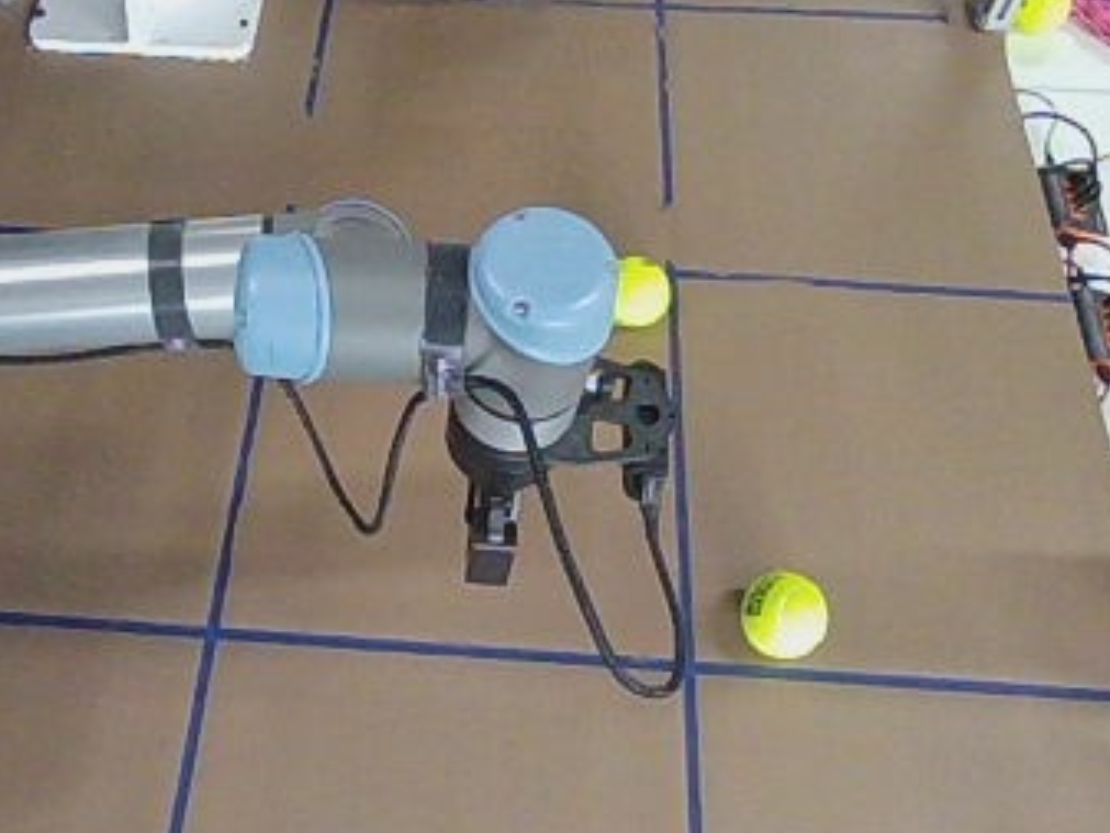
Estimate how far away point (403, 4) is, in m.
1.461
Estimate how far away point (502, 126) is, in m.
1.354
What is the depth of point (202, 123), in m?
1.354
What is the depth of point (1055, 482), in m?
1.099
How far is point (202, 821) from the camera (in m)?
0.936
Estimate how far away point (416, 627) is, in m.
1.025
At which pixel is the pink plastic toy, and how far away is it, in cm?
(1101, 11), 157.4 cm
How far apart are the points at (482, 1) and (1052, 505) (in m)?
0.825
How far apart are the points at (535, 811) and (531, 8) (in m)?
0.908
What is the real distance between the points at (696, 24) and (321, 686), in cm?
88.1
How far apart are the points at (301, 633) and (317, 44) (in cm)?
70.1
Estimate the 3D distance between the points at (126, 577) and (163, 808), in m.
0.196
